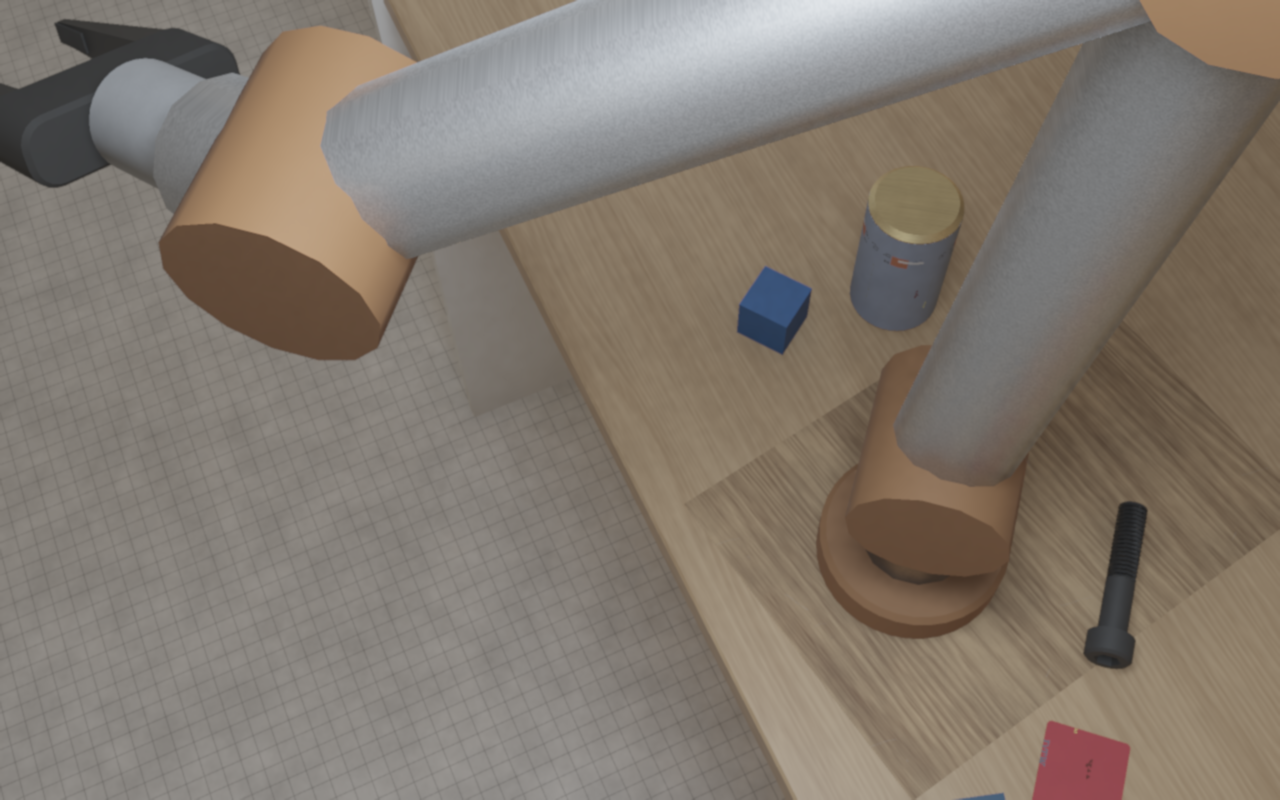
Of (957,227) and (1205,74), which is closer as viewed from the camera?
(1205,74)

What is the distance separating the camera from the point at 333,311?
58.9 centimetres

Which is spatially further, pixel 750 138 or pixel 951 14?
pixel 750 138

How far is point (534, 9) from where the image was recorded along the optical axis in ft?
4.062

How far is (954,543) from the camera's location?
837 mm

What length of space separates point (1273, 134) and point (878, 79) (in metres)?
0.799

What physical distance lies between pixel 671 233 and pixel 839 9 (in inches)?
25.25

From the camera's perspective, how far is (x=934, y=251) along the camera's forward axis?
98.4 cm

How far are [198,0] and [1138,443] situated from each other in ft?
6.001

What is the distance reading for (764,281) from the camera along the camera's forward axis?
3.458ft

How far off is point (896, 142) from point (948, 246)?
0.658 feet

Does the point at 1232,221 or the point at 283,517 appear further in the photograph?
the point at 283,517

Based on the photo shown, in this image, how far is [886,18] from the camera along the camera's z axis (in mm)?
480

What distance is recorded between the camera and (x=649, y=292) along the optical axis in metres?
1.097

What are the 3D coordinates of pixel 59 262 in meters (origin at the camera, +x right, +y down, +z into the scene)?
(-0.848, -0.201, 2.097)

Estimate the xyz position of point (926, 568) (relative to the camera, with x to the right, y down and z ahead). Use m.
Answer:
(0.175, 0.103, 0.878)

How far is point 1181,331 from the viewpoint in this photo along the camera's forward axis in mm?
1074

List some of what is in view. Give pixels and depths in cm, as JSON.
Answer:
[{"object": "bolt", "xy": [1118, 592], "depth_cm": 94.9}, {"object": "can", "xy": [905, 247], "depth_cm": 97.9}]
